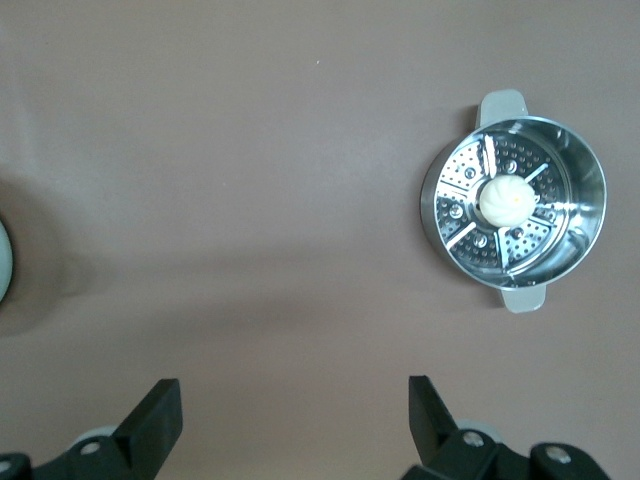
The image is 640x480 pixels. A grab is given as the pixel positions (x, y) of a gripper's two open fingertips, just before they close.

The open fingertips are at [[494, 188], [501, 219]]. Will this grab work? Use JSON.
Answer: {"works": false, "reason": "too_narrow"}

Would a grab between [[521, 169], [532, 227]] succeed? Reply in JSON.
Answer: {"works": false, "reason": "slips"}

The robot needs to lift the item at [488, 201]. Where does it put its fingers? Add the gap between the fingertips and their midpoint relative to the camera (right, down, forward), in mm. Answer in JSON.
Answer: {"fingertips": [[501, 230], [506, 171]], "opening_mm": 90, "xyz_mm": [275, -61, 585]}

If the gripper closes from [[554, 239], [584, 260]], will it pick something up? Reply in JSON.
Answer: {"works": true}

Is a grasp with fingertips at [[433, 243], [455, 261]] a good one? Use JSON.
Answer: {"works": false, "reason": "finger_hits_object"}

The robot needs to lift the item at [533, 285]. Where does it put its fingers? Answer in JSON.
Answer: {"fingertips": [[521, 152], [532, 109]]}

